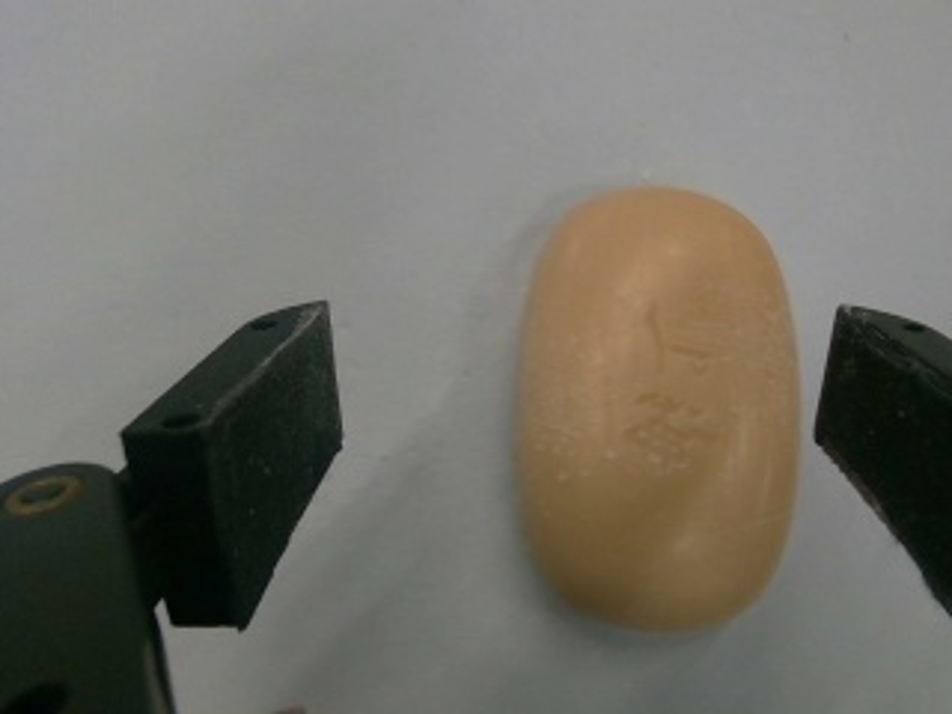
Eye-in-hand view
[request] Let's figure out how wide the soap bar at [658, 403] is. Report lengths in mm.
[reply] 57 millimetres
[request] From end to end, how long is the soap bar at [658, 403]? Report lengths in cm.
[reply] 9.0 centimetres
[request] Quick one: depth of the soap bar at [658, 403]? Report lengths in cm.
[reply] 12.4 centimetres
